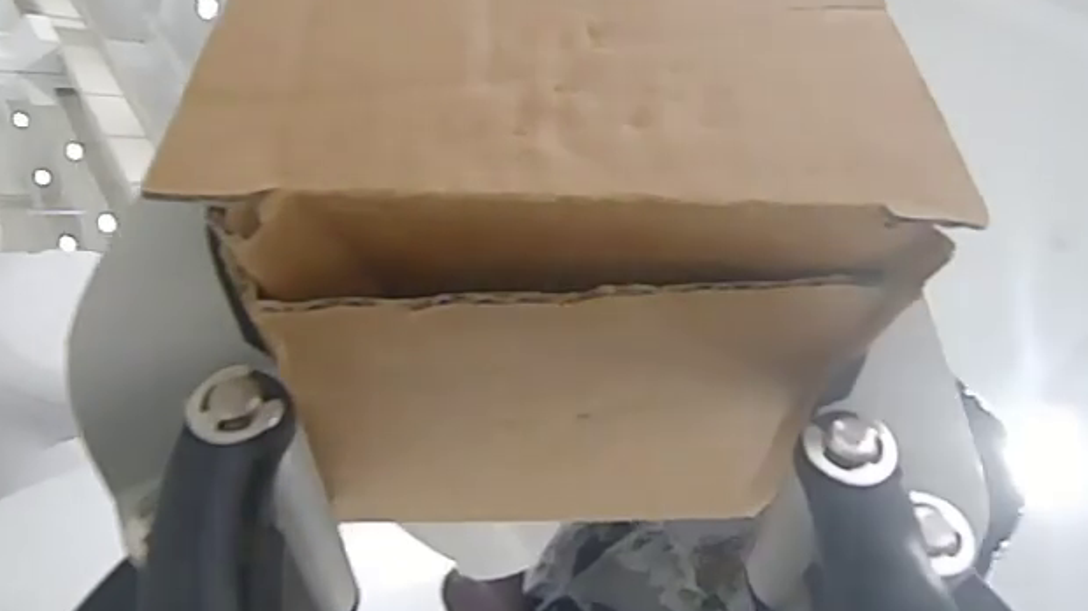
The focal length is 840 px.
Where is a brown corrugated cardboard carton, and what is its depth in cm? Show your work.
Position in the image: (564, 148)
Edges: (153, 166), (973, 185)
Size in the image = √((973 - 153)² + (185 - 166)²) = 820 px
True size ≈ 8.4 cm
Distance = focal length · true size / size in the image = 840 · 8.4 / 820 = 8.6 cm
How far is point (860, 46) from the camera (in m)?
0.099
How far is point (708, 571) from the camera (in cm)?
33.0
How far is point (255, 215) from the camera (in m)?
0.082
